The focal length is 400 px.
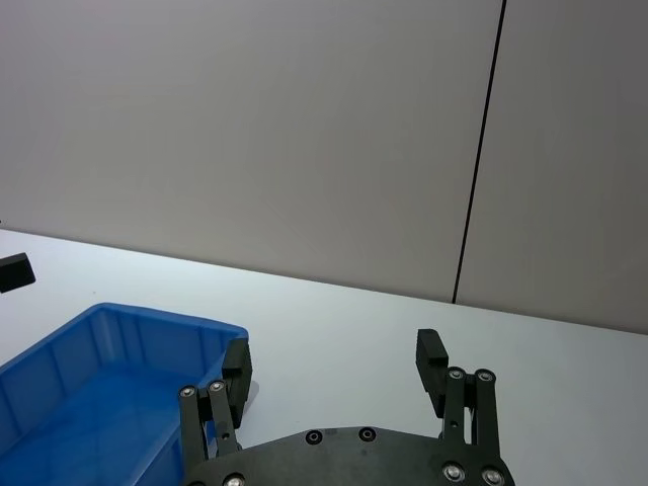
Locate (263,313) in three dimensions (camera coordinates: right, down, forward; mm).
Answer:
(-80, 96, 549)

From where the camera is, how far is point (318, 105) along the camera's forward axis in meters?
0.54

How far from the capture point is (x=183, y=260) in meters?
0.69

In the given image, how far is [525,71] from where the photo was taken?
1.494ft

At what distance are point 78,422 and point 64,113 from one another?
53.0 centimetres

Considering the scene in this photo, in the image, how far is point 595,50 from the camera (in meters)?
0.43

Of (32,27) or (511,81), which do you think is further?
(32,27)

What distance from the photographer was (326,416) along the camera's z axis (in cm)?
38.5

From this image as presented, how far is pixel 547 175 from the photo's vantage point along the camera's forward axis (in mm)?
488

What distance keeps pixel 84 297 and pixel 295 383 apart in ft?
1.16

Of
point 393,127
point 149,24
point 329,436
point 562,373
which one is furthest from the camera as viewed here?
point 149,24

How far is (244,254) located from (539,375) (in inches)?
17.86

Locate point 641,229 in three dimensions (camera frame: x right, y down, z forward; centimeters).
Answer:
(38.5, -1.7, 47.6)

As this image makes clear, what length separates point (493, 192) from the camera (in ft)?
1.69

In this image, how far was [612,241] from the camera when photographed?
1.612 feet

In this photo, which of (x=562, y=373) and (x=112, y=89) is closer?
(x=562, y=373)

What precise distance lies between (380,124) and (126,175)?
43.8cm

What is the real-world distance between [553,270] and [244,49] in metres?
0.51

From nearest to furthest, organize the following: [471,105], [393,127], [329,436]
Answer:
[329,436] < [471,105] < [393,127]

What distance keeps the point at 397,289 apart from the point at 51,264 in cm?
56.8

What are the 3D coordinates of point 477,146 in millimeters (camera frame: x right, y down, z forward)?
(196, -123, 501)

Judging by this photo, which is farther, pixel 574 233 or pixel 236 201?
pixel 236 201

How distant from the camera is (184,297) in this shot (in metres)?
0.58
